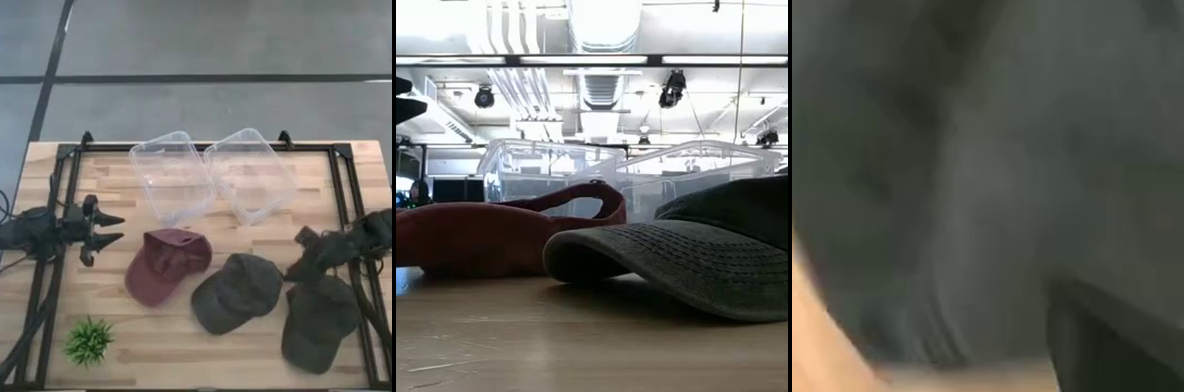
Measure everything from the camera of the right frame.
pixel (913,42) distance from lens (inches) ... 10.6
the blurred olive hat seen at (1025,103) z distance from camera (inches) ... 9.6
distance camera to pixel (984,93) (inches) ... 9.9
camera range to pixel (1076,150) (inches) ... 9.2
3D distance between pixel (1076,150) and the blurred olive hat seen at (1025,103) (inches) ... 1.0
